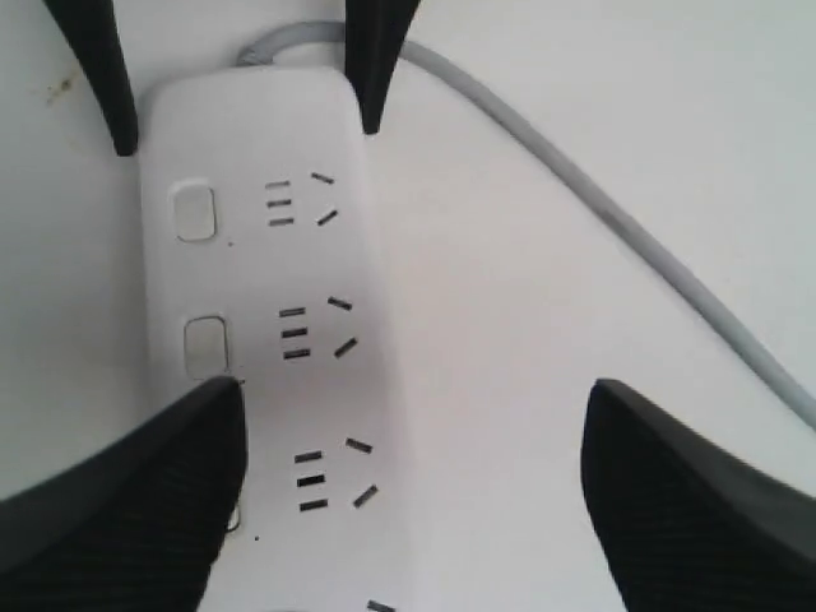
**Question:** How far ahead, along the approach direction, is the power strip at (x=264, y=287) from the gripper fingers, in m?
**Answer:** 0.076

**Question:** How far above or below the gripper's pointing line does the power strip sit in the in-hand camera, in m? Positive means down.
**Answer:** -0.006

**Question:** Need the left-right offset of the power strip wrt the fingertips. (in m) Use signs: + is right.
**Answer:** -0.044

